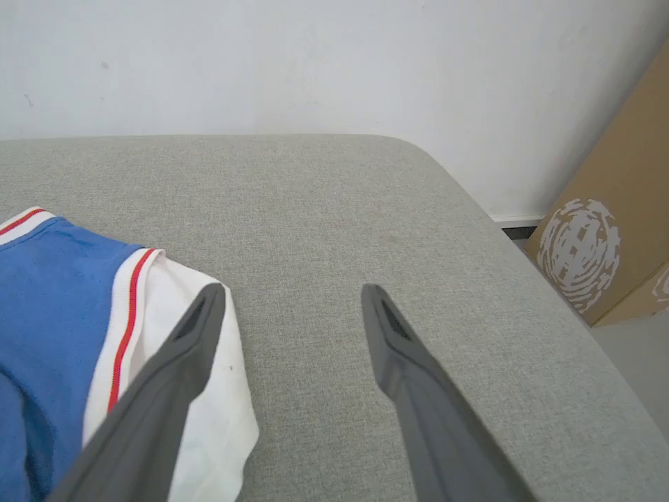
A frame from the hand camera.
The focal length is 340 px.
1. From the viewpoint of this shot, is the white wall seen at x=199, y=56 under 20 cm away?
no
2. From the viewpoint of this shot, is pixel x=439, y=143 under 30 cm away?
no
3. From the viewpoint of this shot, is pixel x=644, y=190 under 100 cm away?
yes
4. From the viewpoint of this shot, is pixel x=641, y=153 under 30 cm away?
no
5. From the viewpoint of this shot, is pixel x=163, y=19 under 60 cm away?
yes
6. From the viewpoint of this shot, is pixel x=596, y=25 under 91 cm away?
yes
7. Which sits in front relative to the camera, pixel x=215, y=208 or pixel x=242, y=461?
pixel x=242, y=461
8. distance pixel x=644, y=190 and the white wall seen at x=199, y=56
[centimeters]
75.5
